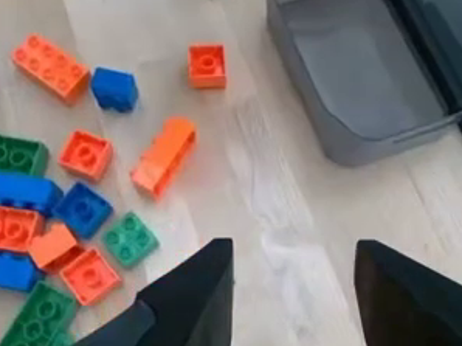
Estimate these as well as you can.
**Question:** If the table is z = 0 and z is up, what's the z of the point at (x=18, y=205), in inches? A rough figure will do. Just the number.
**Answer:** 1

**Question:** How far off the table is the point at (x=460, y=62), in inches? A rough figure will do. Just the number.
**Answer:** 2

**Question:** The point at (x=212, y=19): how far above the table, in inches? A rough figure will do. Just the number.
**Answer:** 0

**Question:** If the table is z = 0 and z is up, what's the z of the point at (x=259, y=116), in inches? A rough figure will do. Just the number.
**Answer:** 0

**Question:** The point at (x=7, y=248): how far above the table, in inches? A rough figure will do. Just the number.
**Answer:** 1

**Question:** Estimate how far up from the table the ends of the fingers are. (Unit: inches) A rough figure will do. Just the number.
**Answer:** 12

